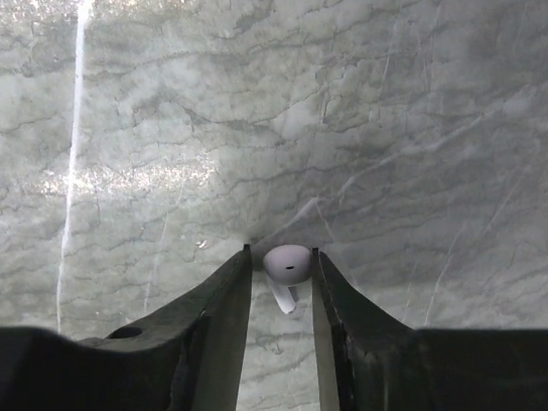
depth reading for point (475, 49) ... 11.8 cm
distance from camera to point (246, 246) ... 14.8 cm
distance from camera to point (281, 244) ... 14.9 cm
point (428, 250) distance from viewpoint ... 14.8 cm
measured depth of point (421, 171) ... 13.5 cm
